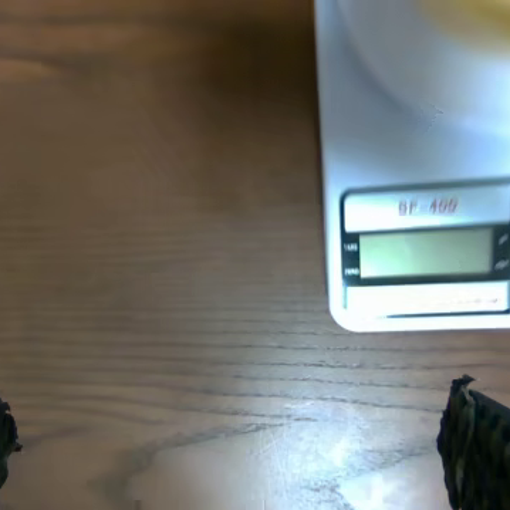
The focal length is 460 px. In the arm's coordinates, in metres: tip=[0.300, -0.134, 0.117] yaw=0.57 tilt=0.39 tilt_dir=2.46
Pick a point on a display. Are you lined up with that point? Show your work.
Display: pixel (448, 250)
Where the gripper would land: (258, 306)
Offset right in the image ~ 0.077 m
Offset up in the image ~ 0.029 m
Image right, in the arm's axes = (cos(yaw), sin(yaw)) = (cos(0.57), sin(0.57)) = (0.842, 0.540)
Image up, in the arm's axes = (-sin(yaw), cos(yaw)) = (-0.540, 0.842)
Move = offset right * image right + offset up * image up = 0.077 * (0.842, 0.540) + 0.029 * (-0.540, 0.842) = (0.049, 0.066) m
Target = tip + move = (0.300, -0.134) + (0.049, 0.066) = (0.349, -0.068) m
Length of the move = sqrt(0.049**2 + 0.066**2) = 0.082 m
Lined up (within 0.02 m)? 0.082 >= 0.02, so no
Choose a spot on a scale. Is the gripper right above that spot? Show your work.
Scale: pixel (499, 135)
Where the gripper would land: (258, 306)
Offset right in the image ~ 0.091 m
Offset up in the image ~ 0.073 m
Image right, in the arm's axes = (cos(yaw), sin(yaw)) = (cos(0.57), sin(0.57)) = (0.842, 0.540)
Image up, in the arm's axes = (-sin(yaw), cos(yaw)) = (-0.540, 0.842)
Move = offset right * image right + offset up * image up = 0.091 * (0.842, 0.540) + 0.073 * (-0.540, 0.842) = (0.037, 0.111) m
Target = tip + move = (0.300, -0.134) + (0.037, 0.111) = (0.337, -0.023) m
Length of the move = sqrt(0.037**2 + 0.111**2) = 0.117 m
Lined up (within 0.02 m)? 0.117 >= 0.02, so no
